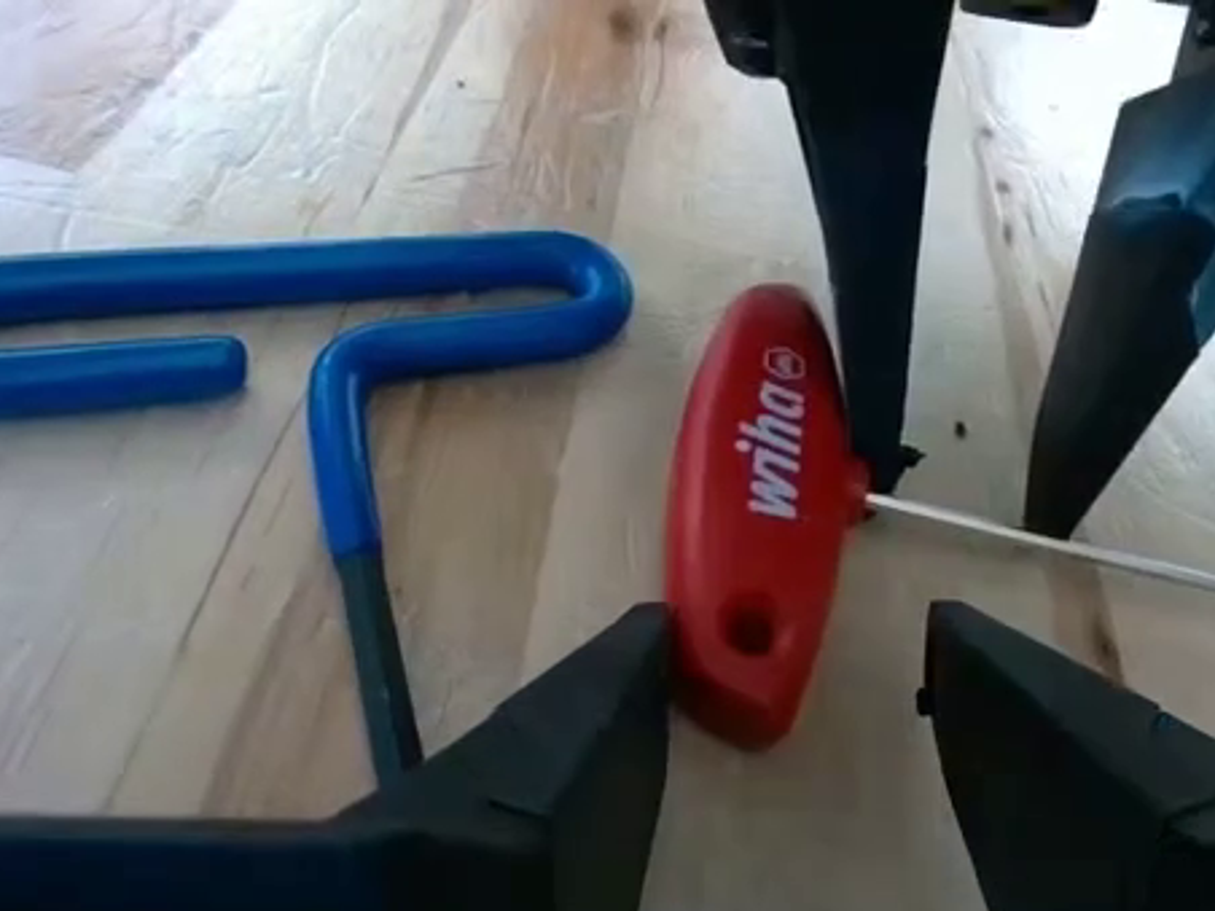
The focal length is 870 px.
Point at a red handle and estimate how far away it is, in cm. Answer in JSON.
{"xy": [764, 506], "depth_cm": 10.5}
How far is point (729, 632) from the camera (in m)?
0.10
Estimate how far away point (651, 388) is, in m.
0.13
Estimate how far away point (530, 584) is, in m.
0.11
